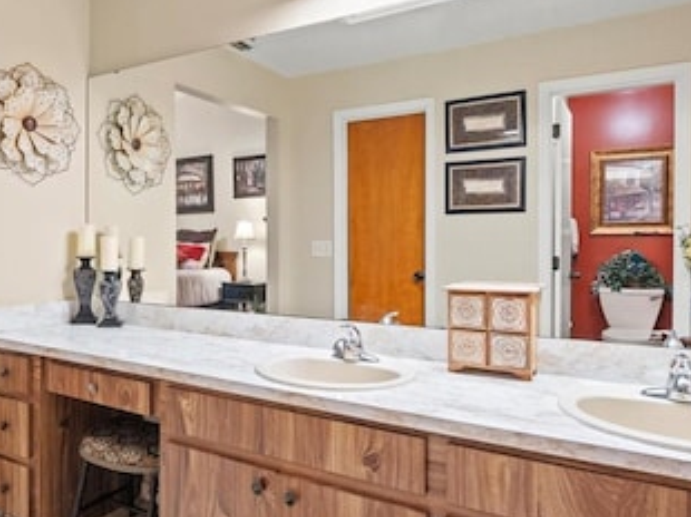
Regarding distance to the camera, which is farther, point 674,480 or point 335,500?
point 335,500

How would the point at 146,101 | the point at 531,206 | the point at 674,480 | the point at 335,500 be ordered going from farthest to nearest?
the point at 146,101 > the point at 531,206 > the point at 335,500 > the point at 674,480

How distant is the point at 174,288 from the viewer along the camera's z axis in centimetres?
257

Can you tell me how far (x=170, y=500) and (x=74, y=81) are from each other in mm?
1938

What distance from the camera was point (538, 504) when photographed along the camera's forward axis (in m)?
1.33

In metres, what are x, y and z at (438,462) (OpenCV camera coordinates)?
(0.20, 0.47, 1.43)

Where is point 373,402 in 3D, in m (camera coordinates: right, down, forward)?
(0.05, 0.35, 1.49)

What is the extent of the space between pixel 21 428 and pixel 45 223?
90cm

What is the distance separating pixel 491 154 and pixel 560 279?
0.44 m

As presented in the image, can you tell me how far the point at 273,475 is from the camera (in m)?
1.64

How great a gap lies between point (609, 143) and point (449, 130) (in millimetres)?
463

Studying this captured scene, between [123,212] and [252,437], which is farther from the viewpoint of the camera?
[123,212]

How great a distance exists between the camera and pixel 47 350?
208cm

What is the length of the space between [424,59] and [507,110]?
1.09 feet

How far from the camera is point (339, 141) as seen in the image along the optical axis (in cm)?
221

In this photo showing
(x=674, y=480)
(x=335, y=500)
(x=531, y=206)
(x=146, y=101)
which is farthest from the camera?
(x=146, y=101)

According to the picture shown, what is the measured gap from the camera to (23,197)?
7.98 feet

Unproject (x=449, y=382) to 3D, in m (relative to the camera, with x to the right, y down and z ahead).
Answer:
(0.26, 0.34, 1.71)

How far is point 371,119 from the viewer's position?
215 cm

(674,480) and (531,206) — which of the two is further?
(531,206)

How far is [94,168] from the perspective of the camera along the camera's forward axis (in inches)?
107

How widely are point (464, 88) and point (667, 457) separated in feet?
4.08

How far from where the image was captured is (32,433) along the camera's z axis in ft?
7.19
